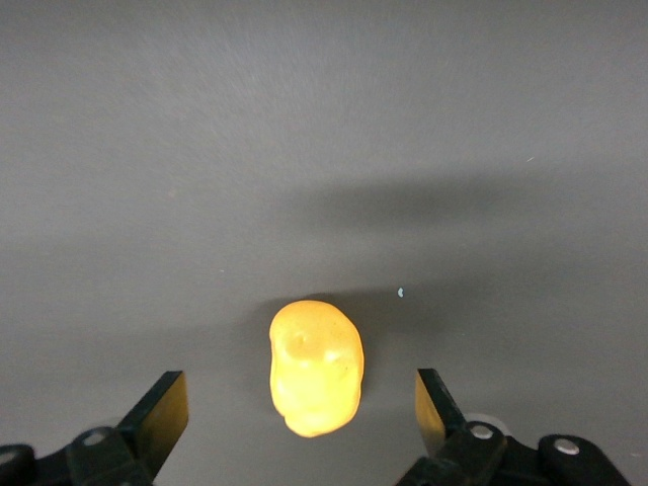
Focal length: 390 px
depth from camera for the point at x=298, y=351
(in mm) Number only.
238
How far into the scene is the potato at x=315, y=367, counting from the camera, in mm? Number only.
236
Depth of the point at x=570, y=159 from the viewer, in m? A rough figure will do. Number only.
0.25
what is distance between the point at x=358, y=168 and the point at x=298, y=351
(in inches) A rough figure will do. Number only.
5
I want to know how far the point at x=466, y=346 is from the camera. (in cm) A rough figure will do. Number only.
28
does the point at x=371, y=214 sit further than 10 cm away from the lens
Yep
